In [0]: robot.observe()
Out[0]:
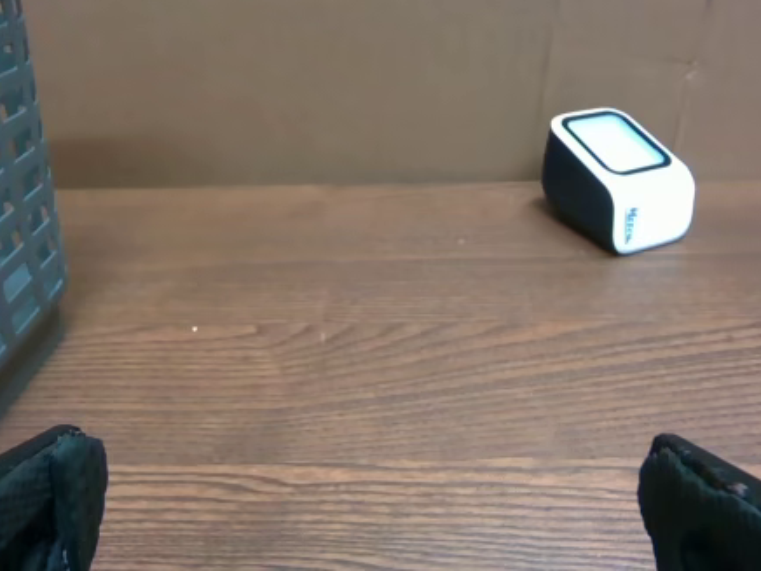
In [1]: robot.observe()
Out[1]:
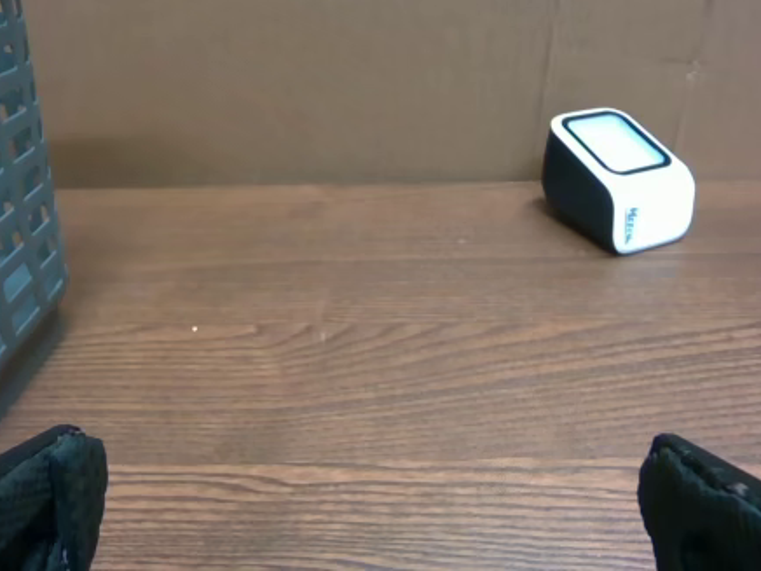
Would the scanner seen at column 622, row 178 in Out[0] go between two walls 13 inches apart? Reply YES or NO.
YES.
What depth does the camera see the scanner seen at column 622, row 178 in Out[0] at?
18.2 inches.
